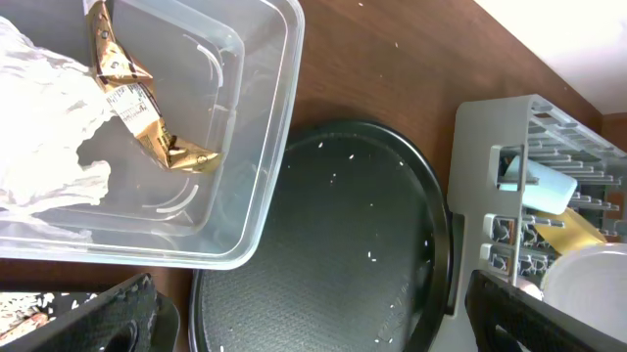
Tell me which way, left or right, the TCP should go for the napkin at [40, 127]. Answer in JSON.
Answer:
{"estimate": "left"}
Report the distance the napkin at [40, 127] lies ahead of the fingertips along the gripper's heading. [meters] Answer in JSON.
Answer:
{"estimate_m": 0.119}
